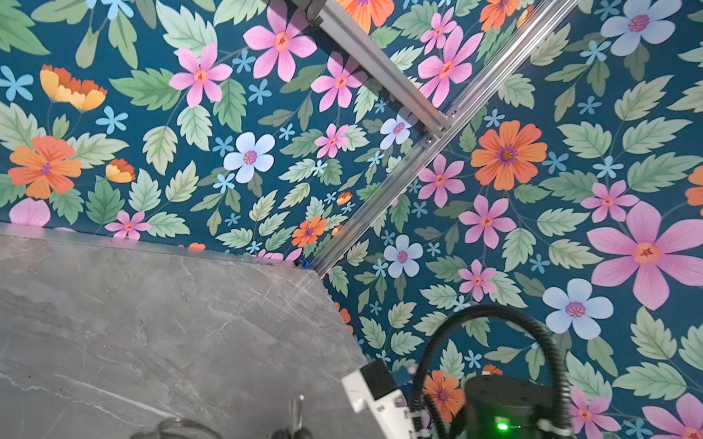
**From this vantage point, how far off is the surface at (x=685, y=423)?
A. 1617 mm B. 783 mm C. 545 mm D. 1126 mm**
C

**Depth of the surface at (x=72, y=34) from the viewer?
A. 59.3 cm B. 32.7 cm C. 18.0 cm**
B

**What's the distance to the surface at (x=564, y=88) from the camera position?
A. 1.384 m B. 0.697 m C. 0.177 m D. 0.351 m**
B

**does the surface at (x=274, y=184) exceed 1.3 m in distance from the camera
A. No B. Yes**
A

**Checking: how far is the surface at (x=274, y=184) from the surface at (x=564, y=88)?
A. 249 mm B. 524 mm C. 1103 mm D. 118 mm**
B

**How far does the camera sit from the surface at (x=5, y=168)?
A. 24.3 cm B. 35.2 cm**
B

